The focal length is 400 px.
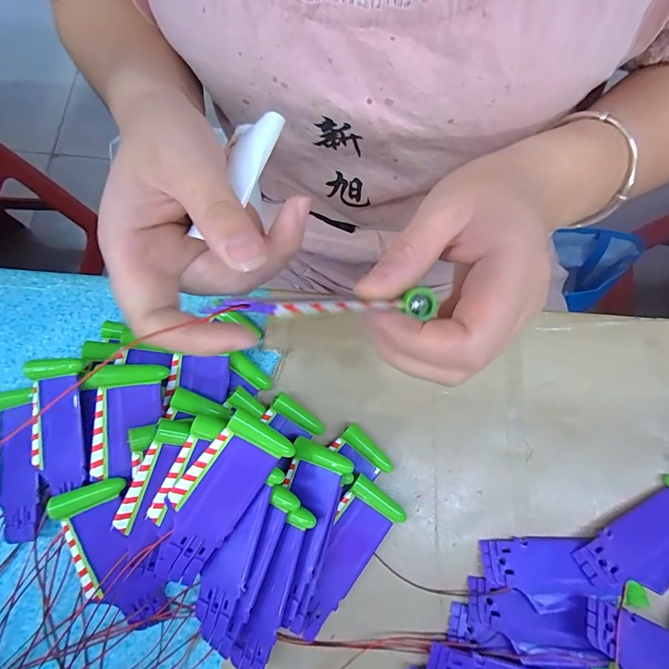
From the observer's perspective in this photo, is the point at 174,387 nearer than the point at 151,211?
No

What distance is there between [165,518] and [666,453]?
0.315 metres

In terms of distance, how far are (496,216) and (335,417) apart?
6.46 inches

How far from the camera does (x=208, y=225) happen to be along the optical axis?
5.99 inches

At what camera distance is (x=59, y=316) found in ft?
0.909

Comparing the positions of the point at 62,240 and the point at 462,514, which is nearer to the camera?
the point at 462,514

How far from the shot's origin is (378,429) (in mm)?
264

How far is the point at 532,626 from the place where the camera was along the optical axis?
22.4cm

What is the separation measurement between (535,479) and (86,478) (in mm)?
272

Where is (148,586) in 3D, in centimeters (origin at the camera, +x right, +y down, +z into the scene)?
(-10.5, 14.2, 22.5)

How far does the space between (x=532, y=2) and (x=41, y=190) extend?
0.912 m

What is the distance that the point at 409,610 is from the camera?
0.234 meters

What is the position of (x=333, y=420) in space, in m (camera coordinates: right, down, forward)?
(-0.001, 0.057, 0.266)

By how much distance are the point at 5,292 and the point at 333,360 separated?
235 mm

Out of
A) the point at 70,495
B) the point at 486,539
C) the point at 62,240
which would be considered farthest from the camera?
the point at 62,240

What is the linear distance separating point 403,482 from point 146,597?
0.533 feet

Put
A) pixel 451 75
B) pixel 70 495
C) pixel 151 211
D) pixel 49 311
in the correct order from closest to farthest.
1. pixel 151 211
2. pixel 451 75
3. pixel 70 495
4. pixel 49 311

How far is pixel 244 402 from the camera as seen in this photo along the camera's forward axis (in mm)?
248

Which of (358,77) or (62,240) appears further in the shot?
(62,240)

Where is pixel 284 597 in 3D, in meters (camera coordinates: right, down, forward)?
(-0.027, 0.142, 0.216)

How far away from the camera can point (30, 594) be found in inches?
9.08

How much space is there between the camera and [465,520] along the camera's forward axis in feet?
0.818

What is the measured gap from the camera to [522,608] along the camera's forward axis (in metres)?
0.228
